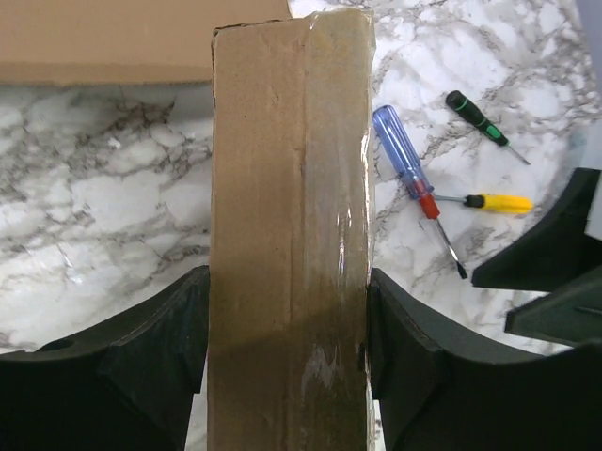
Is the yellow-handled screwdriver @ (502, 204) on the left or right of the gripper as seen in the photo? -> right
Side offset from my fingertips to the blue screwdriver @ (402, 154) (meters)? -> right by 0.10 meters
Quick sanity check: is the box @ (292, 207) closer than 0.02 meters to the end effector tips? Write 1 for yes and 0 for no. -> 0
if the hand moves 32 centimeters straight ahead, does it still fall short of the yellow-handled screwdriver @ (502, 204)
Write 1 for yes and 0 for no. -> 0
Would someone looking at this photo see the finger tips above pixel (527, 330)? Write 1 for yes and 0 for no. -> 1
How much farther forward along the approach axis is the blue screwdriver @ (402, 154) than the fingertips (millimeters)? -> around 204 millimeters
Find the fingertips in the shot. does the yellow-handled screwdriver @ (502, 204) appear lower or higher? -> higher
